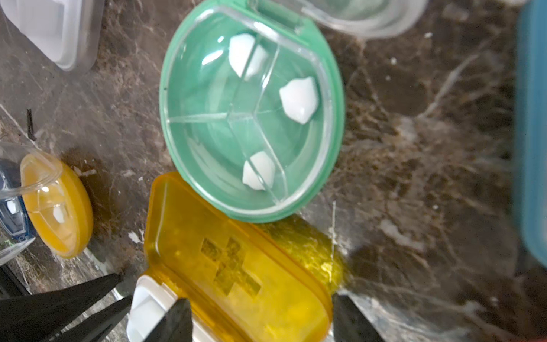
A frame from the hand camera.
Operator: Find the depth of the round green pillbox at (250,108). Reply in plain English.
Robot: The distance from the camera to the round green pillbox at (250,108) is 9.7 centimetres.
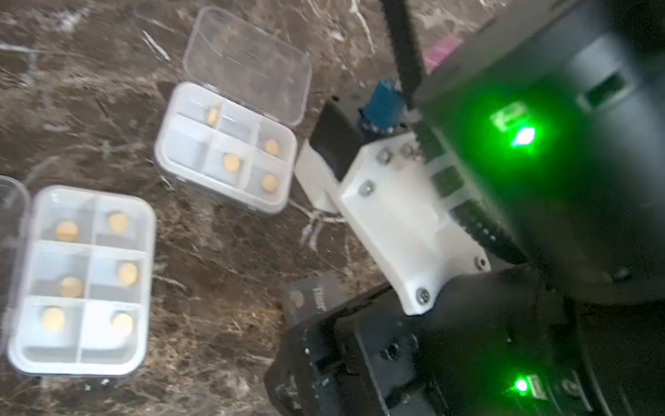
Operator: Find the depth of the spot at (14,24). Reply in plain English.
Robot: The distance from the camera to the spot at (14,24) is 25.5 centimetres.
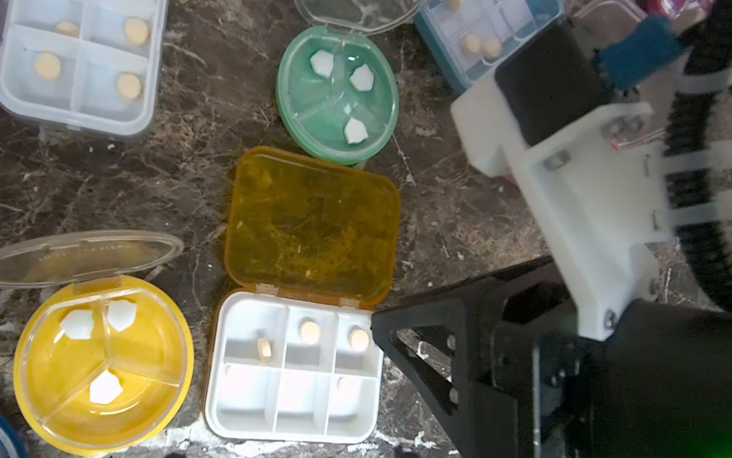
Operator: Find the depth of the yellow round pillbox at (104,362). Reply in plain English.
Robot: The distance from the camera to the yellow round pillbox at (104,362) is 17.4 centimetres.
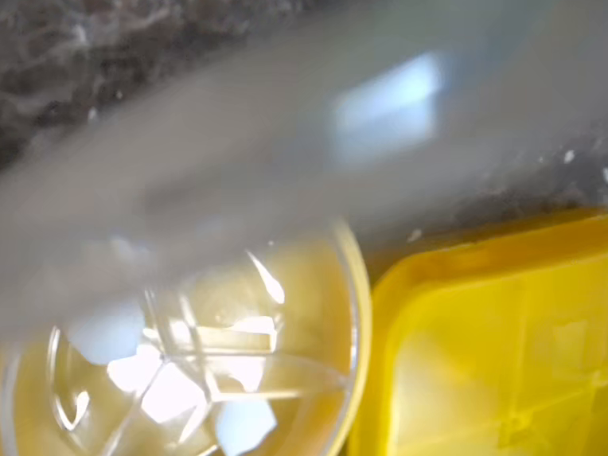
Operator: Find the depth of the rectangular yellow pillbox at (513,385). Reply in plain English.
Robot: The distance from the camera to the rectangular yellow pillbox at (513,385) is 13.2 centimetres.
